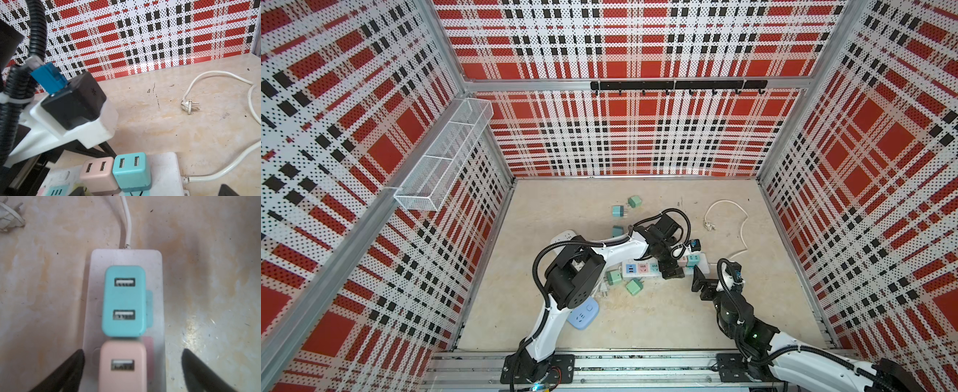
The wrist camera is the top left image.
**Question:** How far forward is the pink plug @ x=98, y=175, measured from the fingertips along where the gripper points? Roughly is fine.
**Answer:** 5 cm

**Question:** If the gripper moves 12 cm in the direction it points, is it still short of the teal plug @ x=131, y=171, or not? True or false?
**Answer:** false

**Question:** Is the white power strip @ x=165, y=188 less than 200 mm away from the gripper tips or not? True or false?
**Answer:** true

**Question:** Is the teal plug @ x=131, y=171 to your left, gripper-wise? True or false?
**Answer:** true

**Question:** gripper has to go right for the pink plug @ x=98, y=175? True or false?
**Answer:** false

